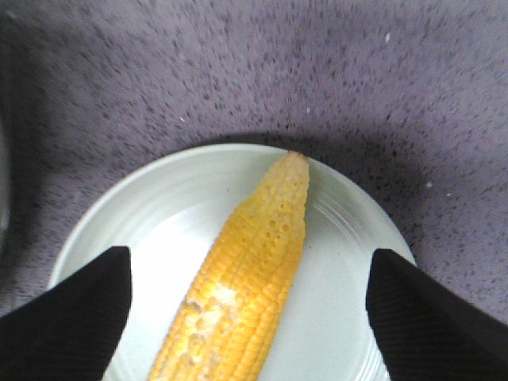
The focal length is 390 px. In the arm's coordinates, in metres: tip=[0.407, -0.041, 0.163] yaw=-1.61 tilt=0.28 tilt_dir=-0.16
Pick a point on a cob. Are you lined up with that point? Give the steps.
Cob: at (247, 286)
Spot straight below the gripper: (245, 244)
Offset right in the picture ≈ 0.001 m
Offset up in the picture ≈ -0.017 m
Picture right, in the arm's axes = (cos(yaw), sin(yaw)) = (cos(-1.61), sin(-1.61)) = (-0.039, -0.999)
Picture up, in the arm's axes = (-sin(yaw), cos(yaw)) = (0.999, -0.039)
Move = offset right × picture right + offset up × picture up = 0.001 × (-0.039, -0.999) + (-0.017) × (0.999, -0.039) = (-0.017, 0.000) m
Target = tip + move = (0.407, -0.041) + (-0.017, 0.000) = (0.390, -0.041) m
Distance to move = √((-0.017)² + 0.000²) = 0.017 m
Lined up (within 0.02 m)? 0.017 < 0.02, so yes
